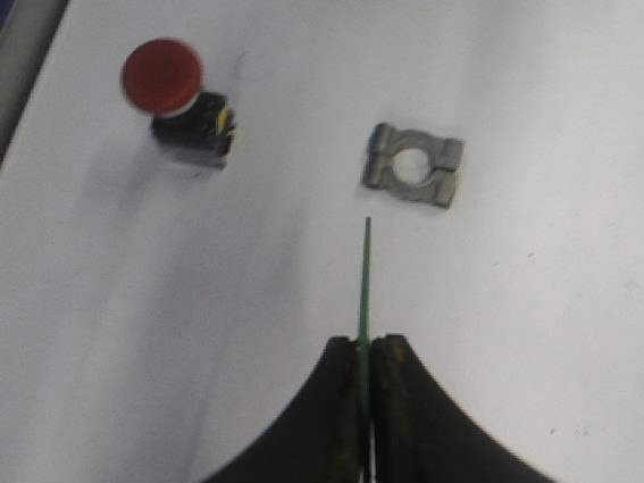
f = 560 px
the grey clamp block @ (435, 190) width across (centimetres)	4.9
